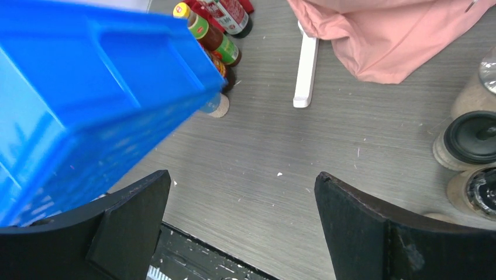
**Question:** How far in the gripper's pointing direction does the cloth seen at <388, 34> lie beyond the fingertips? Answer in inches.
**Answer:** Approx. 13.7 inches.

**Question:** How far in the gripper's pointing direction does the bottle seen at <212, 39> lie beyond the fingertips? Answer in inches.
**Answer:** Approx. 16.6 inches.

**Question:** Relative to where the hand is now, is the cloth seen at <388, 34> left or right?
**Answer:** Right.

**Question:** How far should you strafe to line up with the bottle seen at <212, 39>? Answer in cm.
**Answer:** 6.3 centimeters to the left.

